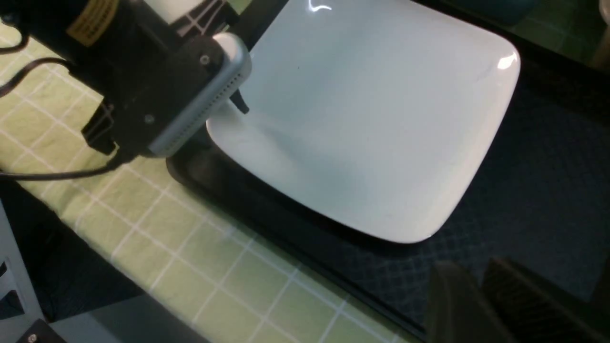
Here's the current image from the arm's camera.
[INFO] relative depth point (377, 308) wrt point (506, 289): 24.9 centimetres
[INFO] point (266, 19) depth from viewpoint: 44.1 centimetres
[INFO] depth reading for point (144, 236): 39.4 centimetres
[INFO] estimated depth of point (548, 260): 37.0 centimetres
